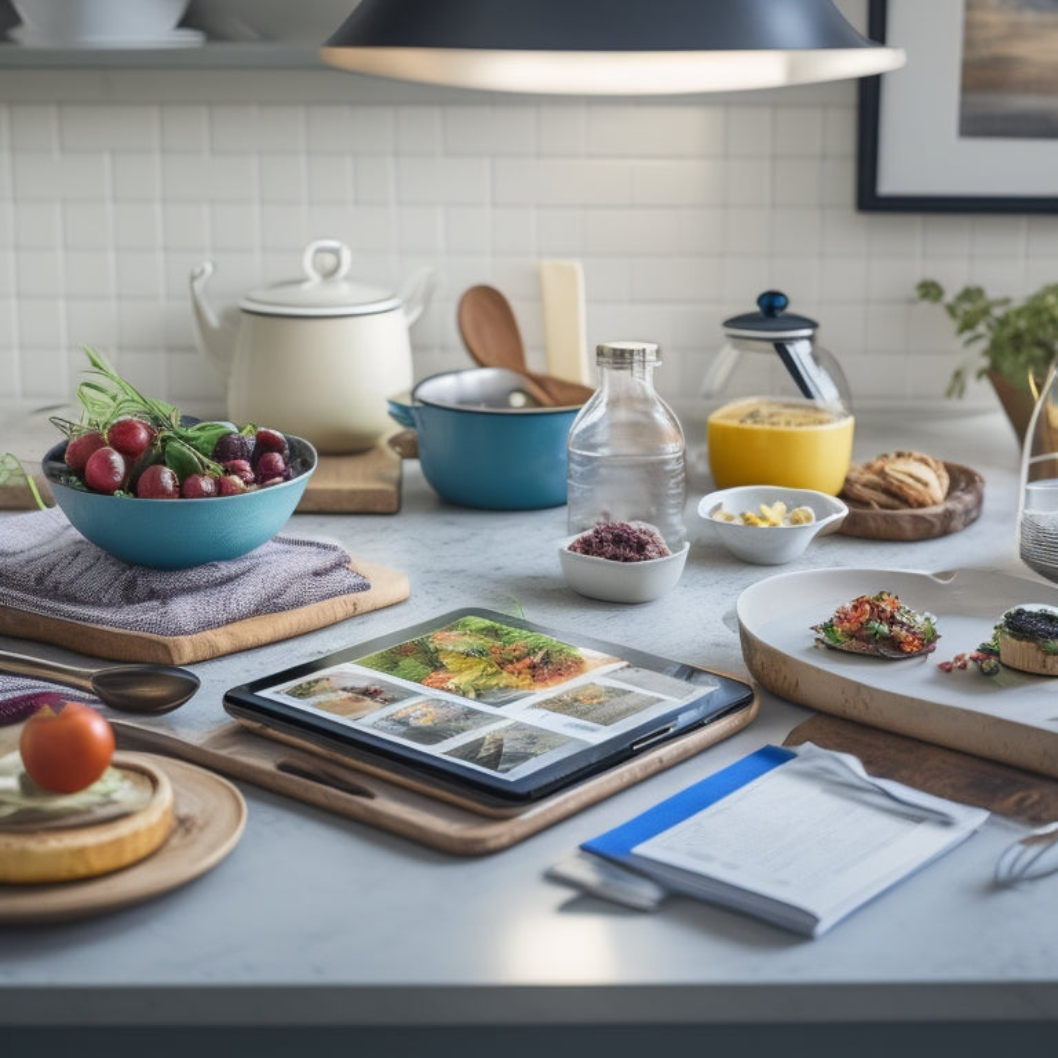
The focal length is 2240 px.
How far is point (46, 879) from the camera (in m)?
1.19
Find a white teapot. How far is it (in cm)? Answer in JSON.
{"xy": [314, 350], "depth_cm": 187.3}
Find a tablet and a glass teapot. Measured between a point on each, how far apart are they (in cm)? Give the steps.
Tablet: at (488, 704), depth ~ 136.9 cm
Glass teapot: at (777, 404), depth ~ 180.4 cm
Gap in the image plane ~ 30.6 cm
Depth gap = 180.4 - 136.9 = 43.5 cm
Distance = sqrt(gap in the image plane**2 + depth gap**2) = sqrt(30.6**2 + 43.5**2) = 53.2 cm
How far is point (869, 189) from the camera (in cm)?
205.5
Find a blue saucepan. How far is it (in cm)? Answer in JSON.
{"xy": [488, 440], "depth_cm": 177.4}
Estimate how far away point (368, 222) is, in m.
2.07
